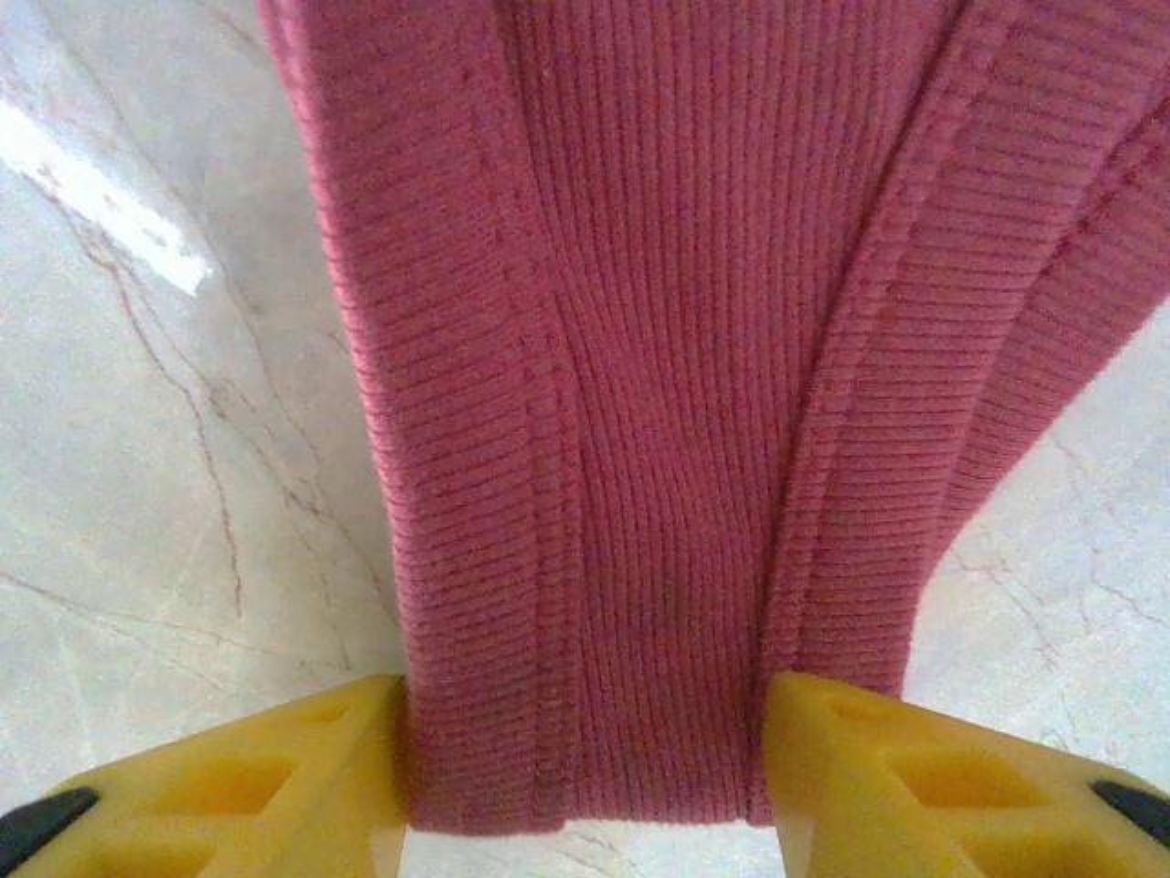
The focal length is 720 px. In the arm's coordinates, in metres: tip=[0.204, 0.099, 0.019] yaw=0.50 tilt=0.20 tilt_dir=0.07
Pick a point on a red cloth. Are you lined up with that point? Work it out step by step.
Red cloth: at (721, 291)
Going straight down, the gripper lands at: (588, 712)
Error right in the image ≈ 0.014 m
Error up in the image ≈ 0.054 m
Image right, in the arm's axes = (cos(yaw), sin(yaw)) = (cos(0.50), sin(0.50)) = (0.878, 0.479)
Image up, in the arm's axes = (-sin(yaw), cos(yaw)) = (-0.479, 0.878)
Move = error right * image right + error up * image up = 0.014 * (0.878, 0.479) + 0.054 * (-0.479, 0.878) = (-0.014, 0.054) m
New position = tip + move = (0.204, 0.099) + (-0.014, 0.054) = (0.190, 0.153) m
Distance to move = sqrt((-0.014)^2 + 0.054^2) = 0.056 m
Lined up (within 0.02 m)? 0.056 >= 0.02, so no
